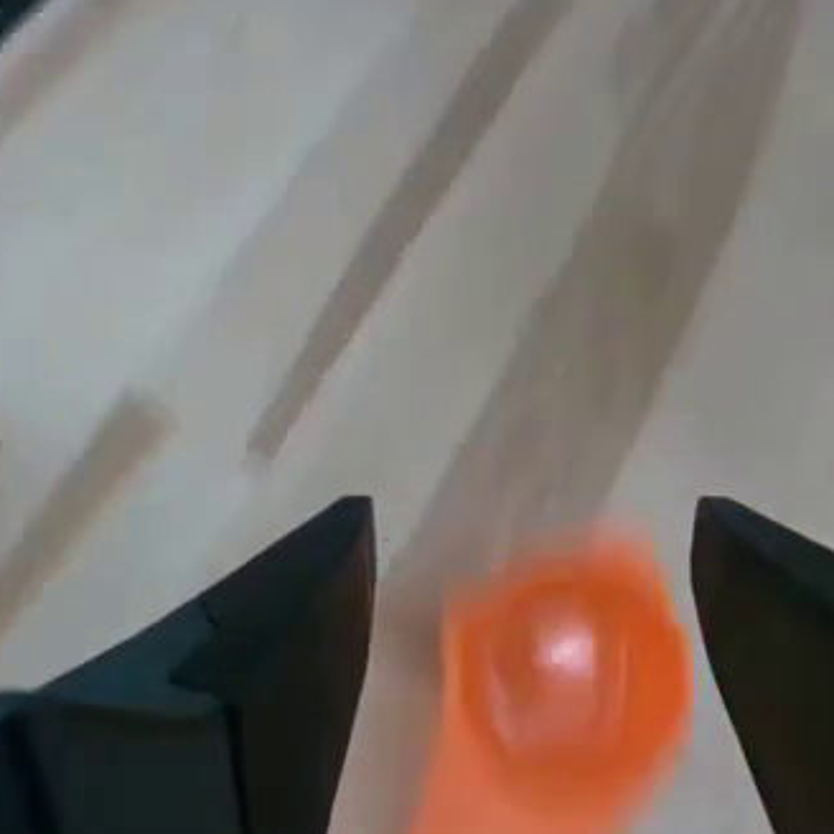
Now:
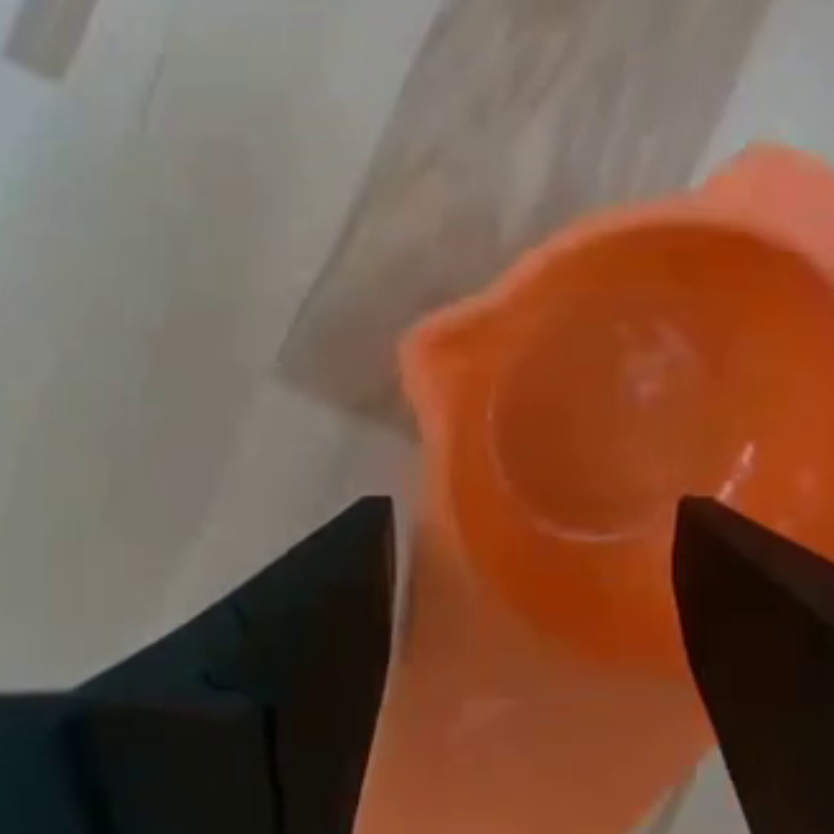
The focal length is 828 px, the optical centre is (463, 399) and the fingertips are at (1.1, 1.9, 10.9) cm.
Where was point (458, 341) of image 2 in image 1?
[472, 628]
